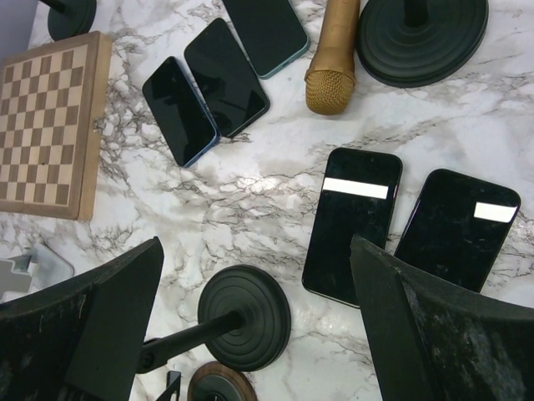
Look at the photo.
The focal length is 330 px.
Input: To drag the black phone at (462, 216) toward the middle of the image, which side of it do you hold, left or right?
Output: left
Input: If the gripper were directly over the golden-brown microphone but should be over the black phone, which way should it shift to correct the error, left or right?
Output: right
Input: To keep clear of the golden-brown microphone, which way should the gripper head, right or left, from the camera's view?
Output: left
